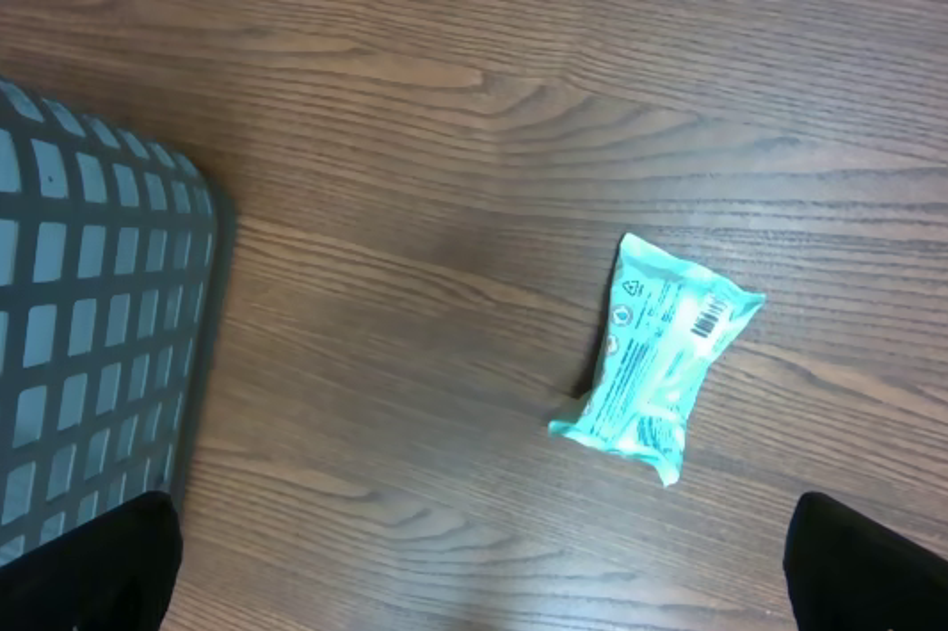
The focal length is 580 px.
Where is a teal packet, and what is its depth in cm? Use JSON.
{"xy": [657, 356], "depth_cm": 32.8}
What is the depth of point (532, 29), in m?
0.35
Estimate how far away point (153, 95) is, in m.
0.40
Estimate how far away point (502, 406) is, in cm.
37.7
